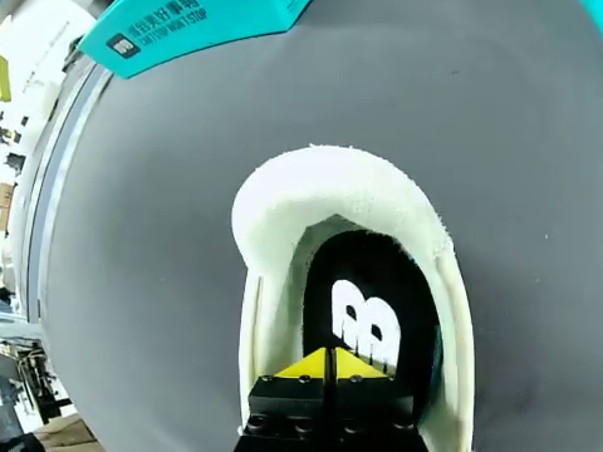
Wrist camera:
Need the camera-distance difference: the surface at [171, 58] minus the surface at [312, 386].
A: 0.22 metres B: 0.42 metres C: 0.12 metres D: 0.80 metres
A
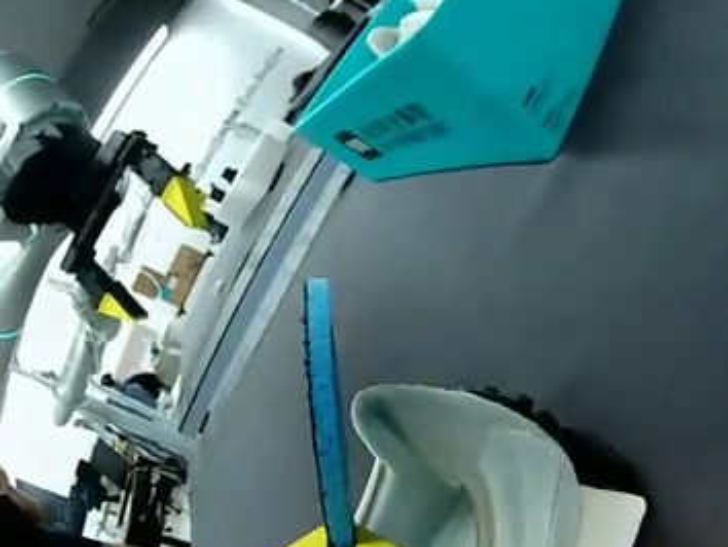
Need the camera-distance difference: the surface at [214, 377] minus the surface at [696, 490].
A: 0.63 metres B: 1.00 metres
B
